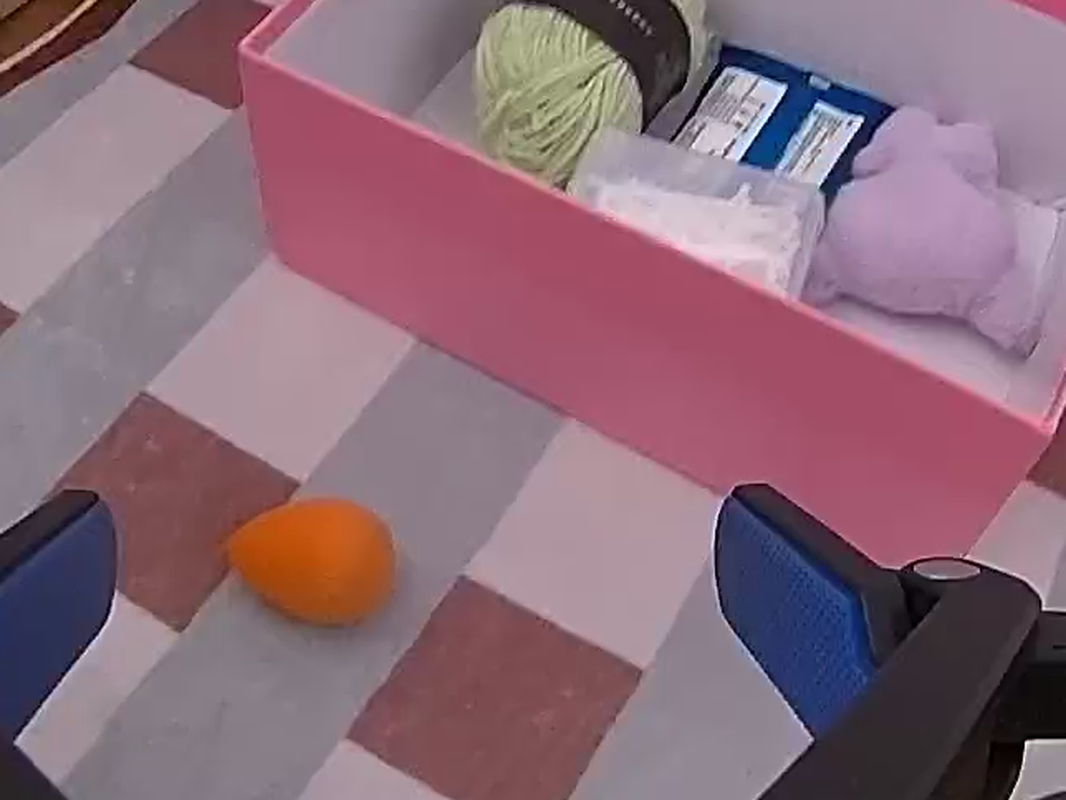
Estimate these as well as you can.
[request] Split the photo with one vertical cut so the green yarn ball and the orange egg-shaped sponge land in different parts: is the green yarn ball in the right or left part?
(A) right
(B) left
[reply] A
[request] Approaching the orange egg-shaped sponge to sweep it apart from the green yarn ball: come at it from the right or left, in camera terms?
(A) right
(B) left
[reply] A
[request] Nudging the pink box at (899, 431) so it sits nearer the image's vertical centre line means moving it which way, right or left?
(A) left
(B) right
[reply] A
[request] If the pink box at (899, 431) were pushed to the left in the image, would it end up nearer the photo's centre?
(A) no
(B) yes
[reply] B
